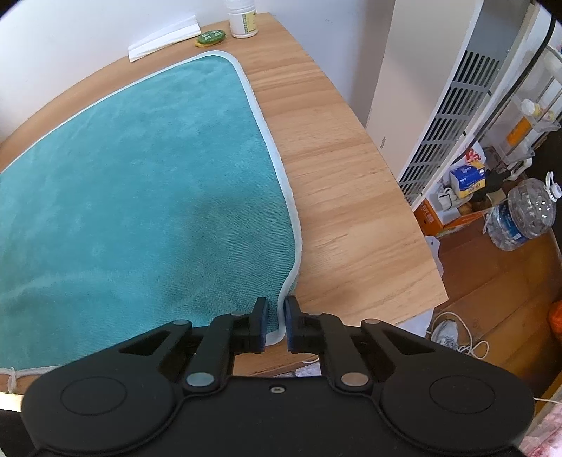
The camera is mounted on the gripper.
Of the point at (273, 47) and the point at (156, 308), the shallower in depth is the point at (156, 308).
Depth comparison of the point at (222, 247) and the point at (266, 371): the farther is the point at (222, 247).
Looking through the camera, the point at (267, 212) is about 191 mm away.
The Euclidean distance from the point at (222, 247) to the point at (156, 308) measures 66 mm.
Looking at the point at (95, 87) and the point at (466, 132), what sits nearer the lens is the point at (95, 87).
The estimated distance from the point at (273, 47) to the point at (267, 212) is 251 mm.
